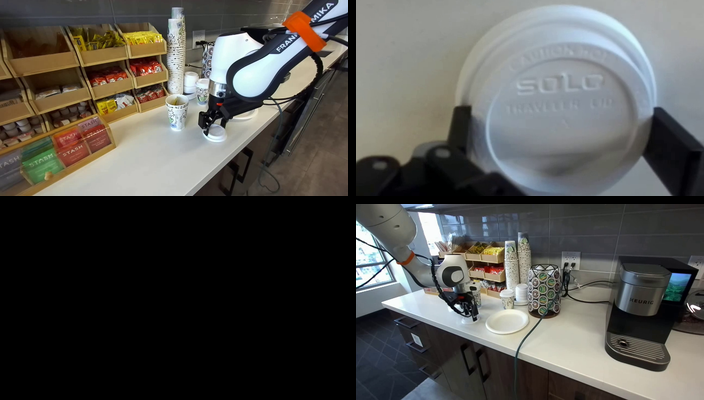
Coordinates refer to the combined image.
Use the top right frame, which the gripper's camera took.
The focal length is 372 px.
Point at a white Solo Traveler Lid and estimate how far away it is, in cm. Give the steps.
Pixel: (560, 103)
Opposite edges: (473, 49), (643, 149)
Apparent span = √((643 − 473)² + (149 − 49)²) = 197 px
True span ≈ 8.3 cm
Distance from the camera = focal length × true span ÷ apparent span = 372 × 8.3 ÷ 197 = 15.7 cm
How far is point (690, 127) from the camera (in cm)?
17.6
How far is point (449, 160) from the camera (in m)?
0.115
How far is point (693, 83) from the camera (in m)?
0.168
